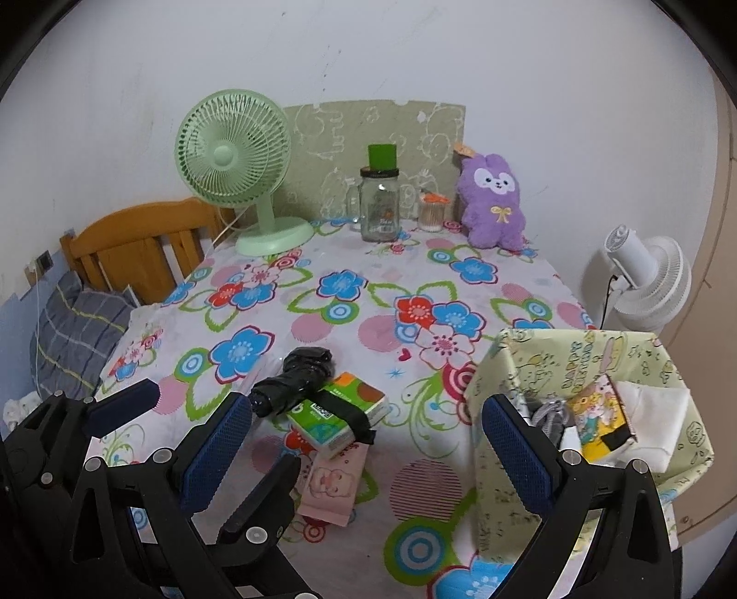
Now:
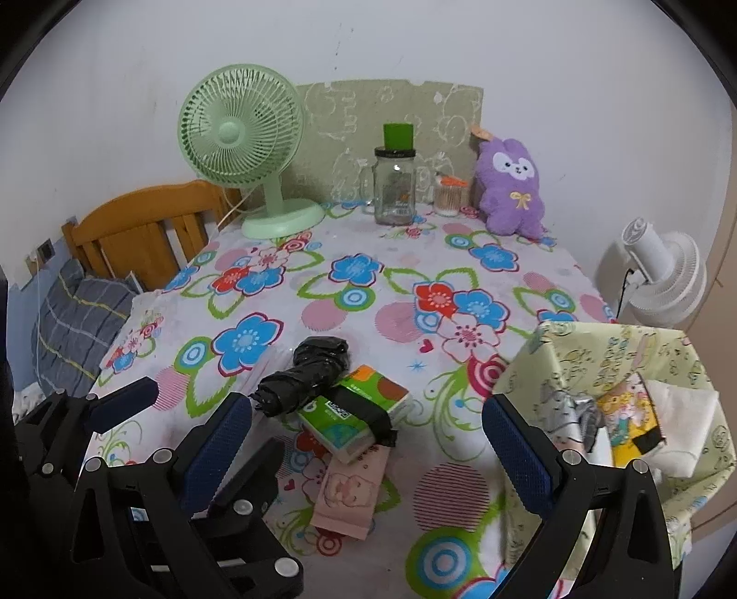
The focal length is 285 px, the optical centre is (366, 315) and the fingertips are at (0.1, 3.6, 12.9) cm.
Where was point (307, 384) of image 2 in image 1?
[293, 388]
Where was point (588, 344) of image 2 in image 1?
[550, 349]
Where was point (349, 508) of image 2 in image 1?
[331, 498]
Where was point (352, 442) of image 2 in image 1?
[334, 439]
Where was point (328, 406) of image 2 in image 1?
[313, 408]
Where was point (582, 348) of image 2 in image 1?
[545, 353]
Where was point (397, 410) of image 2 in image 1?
[375, 411]
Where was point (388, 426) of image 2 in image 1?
[367, 426]
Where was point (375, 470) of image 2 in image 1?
[355, 465]
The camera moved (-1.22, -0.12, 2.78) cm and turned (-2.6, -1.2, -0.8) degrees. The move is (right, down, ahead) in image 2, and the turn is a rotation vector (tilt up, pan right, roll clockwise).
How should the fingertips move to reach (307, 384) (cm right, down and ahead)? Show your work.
Same point in image 1: (293, 388)
Lens distortion: too large to triangulate
Depth ~ 19.2 cm
Right of the camera ~ -4.1 cm
Down from the camera ~ 4.8 cm
From the fingertips = (right, down, depth) - fingertips = (-4.1, 4.8, 19.2) - (0.1, 3.6, 12.9) = (-4.2, 1.2, 6.3) cm
Between the fingers? no
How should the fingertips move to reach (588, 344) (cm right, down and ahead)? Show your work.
Same point in image 1: (550, 349)
Lens distortion: too large to triangulate
Depth ~ 15.7 cm
Right of the camera ~ 15.9 cm
Down from the camera ~ 2.1 cm
From the fingertips = (right, down, depth) - fingertips = (15.9, 2.1, 15.7) - (0.1, 3.6, 12.9) = (15.8, -1.5, 2.8) cm
Between the fingers? no
